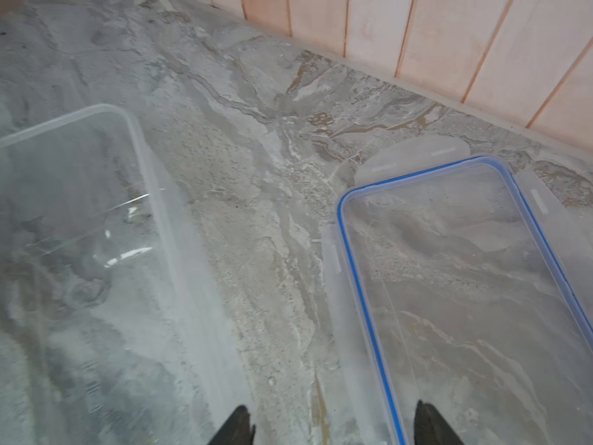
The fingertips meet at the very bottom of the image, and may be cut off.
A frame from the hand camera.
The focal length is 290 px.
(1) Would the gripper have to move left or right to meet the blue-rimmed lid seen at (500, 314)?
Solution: Right.
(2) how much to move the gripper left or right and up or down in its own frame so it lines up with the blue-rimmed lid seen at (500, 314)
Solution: Right: 12.1 centimetres / down: 4.5 centimetres.
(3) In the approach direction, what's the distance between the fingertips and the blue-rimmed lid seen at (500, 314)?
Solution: Approximately 11.4 centimetres.
